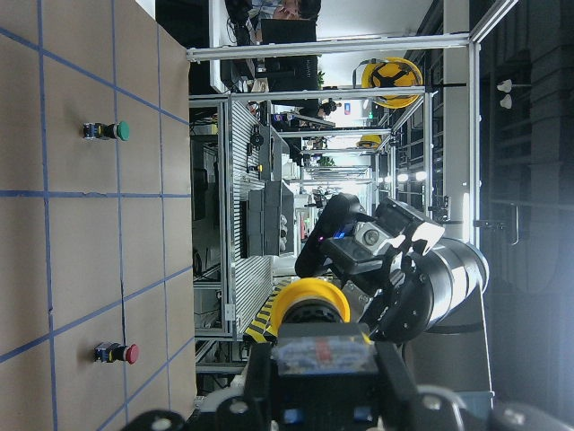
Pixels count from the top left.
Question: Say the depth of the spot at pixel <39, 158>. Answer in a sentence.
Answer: In this image, the depth of the spot at pixel <39, 158> is roughly 68.3 centimetres.

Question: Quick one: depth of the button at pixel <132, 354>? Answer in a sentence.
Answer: The range from the camera to the button at pixel <132, 354> is 83.3 centimetres.

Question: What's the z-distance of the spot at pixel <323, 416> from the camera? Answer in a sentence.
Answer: The depth of the spot at pixel <323, 416> is 13.3 centimetres.

